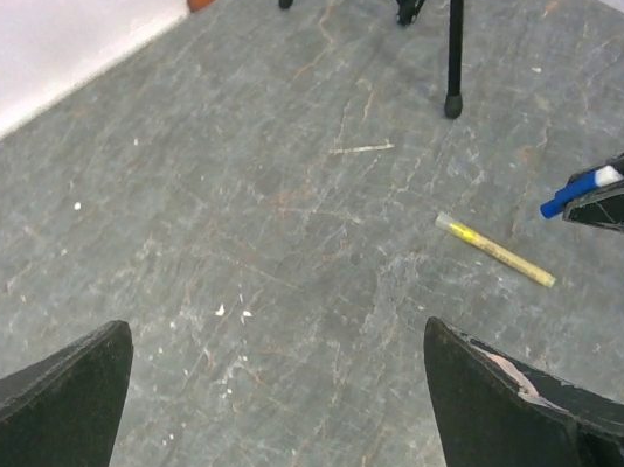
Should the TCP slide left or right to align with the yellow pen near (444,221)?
right
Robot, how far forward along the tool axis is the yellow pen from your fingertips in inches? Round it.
10 inches
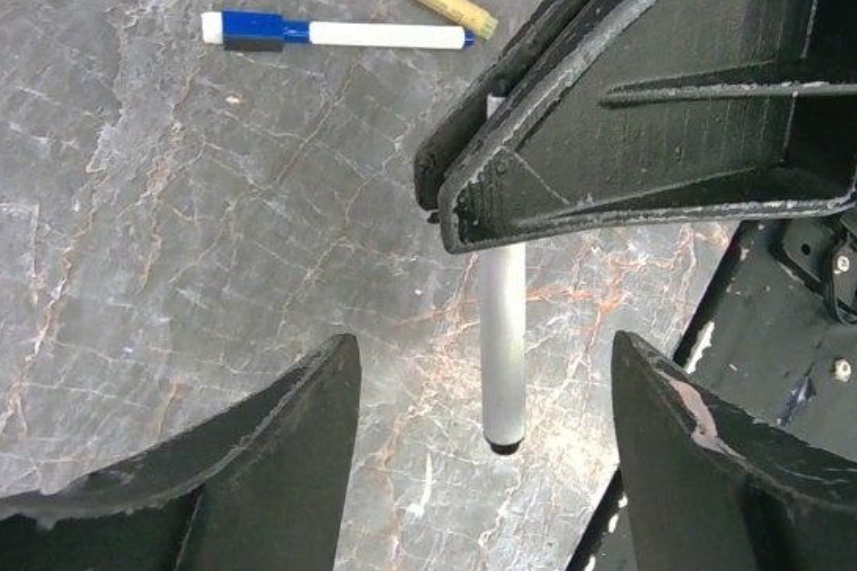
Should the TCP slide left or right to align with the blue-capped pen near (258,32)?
left
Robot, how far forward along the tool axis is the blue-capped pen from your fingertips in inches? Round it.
6 inches
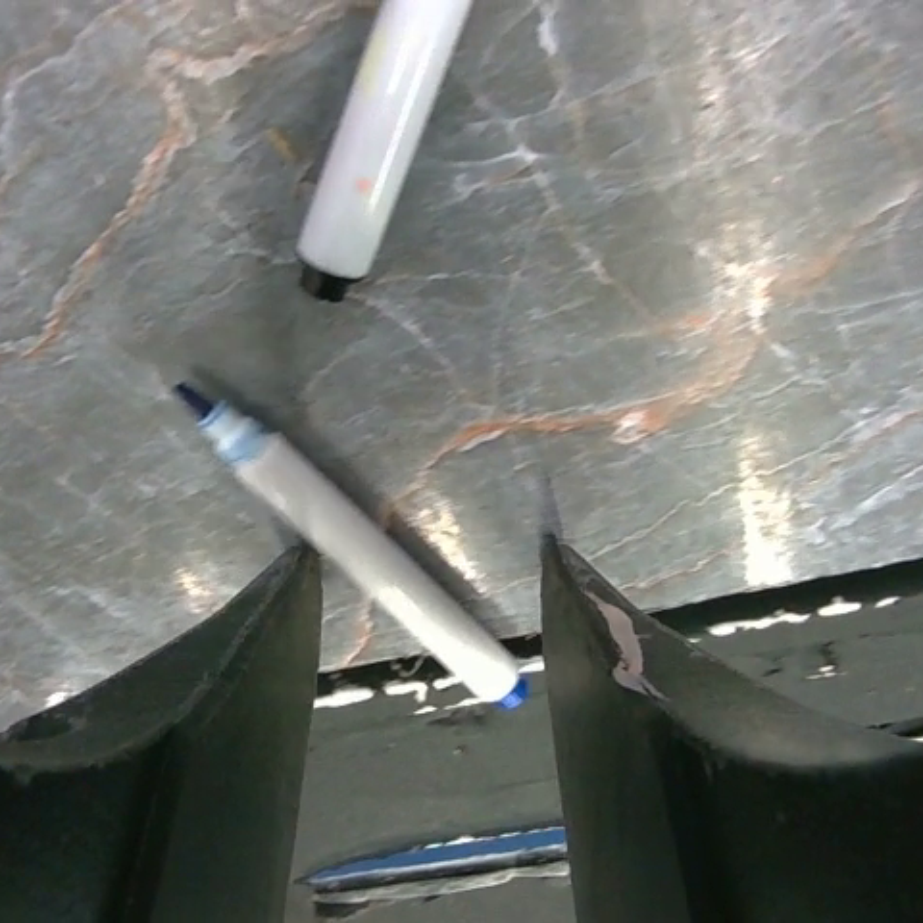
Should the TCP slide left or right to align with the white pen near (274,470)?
left
